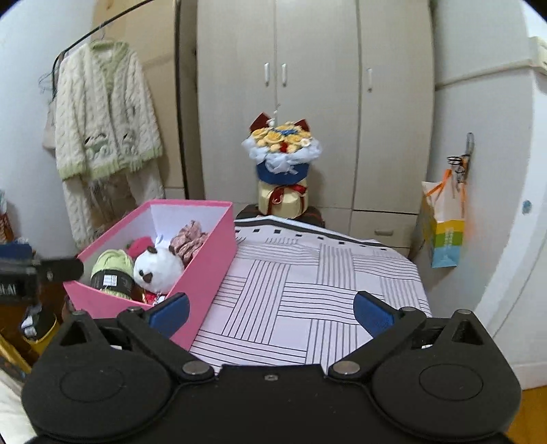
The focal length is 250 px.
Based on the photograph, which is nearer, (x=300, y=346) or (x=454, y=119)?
(x=300, y=346)

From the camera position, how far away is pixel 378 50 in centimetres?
79.3

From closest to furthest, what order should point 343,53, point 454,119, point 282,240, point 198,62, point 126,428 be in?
1. point 126,428
2. point 282,240
3. point 454,119
4. point 343,53
5. point 198,62

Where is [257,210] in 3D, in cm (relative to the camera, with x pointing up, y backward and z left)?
(10.9, -108.3, 5.4)

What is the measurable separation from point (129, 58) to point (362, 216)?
1393mm

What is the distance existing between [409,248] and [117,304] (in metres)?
1.324

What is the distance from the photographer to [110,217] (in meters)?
1.444

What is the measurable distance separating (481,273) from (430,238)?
9.21 inches

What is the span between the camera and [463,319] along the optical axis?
0.068 metres

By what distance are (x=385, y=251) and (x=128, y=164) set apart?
1124mm

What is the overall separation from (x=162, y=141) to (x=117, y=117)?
0.332m

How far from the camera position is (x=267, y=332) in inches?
14.36

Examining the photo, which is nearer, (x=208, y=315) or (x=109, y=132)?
(x=208, y=315)

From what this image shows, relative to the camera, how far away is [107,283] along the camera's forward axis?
0.310 m

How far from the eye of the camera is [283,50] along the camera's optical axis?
859 millimetres

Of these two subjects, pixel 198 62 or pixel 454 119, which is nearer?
pixel 454 119

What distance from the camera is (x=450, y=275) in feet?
2.436

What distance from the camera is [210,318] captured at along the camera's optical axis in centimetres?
38.5

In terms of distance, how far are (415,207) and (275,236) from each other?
0.857 m

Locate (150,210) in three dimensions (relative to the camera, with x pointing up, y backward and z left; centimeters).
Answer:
(5.8, -52.9, 27.1)

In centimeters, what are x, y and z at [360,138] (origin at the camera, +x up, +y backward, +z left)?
(42.0, -99.6, -39.0)

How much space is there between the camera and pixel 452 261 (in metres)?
0.710

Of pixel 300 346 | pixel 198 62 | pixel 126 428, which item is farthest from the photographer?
pixel 198 62
